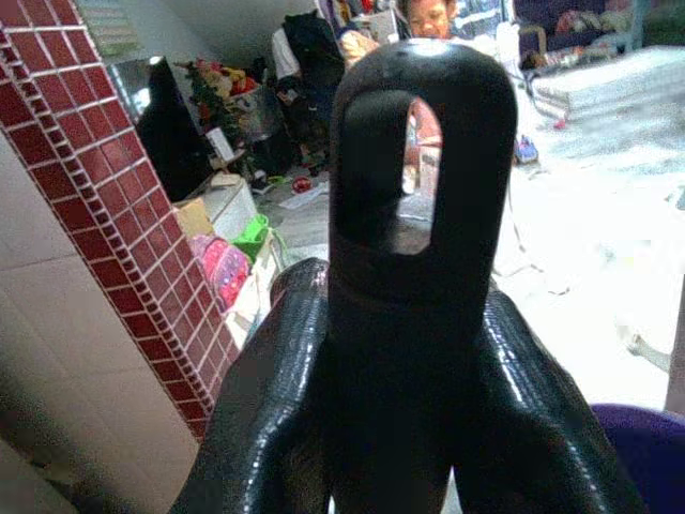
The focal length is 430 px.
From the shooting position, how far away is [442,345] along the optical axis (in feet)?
0.198

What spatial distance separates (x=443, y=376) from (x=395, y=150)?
0.034m

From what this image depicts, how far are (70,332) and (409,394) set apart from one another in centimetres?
75.7

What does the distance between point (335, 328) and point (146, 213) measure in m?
0.694

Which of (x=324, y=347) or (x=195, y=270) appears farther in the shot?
(x=195, y=270)

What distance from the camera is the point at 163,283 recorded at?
2.256 feet

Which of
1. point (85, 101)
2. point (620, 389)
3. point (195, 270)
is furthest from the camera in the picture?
point (620, 389)

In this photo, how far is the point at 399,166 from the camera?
69mm

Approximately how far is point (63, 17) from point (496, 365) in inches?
29.41

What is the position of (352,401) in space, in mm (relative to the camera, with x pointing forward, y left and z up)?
(65, -2, -22)

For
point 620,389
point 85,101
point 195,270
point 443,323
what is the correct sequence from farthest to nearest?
point 620,389
point 195,270
point 85,101
point 443,323

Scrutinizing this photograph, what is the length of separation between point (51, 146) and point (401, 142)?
23.20 inches

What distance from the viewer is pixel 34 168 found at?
538 millimetres

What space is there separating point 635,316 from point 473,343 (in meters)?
1.278

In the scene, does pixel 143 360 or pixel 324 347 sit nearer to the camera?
pixel 324 347

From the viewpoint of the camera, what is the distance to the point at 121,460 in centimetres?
87.8

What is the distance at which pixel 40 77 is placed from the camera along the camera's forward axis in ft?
1.747

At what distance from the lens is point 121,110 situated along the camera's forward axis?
2.223 ft

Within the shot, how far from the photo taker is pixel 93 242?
1.940ft

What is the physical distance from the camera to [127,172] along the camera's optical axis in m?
0.659

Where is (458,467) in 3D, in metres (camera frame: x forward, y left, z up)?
(0.071, -0.019, -0.035)

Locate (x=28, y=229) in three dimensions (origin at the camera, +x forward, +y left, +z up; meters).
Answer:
(0.576, 0.412, 0.031)

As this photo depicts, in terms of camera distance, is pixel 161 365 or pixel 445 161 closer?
pixel 445 161
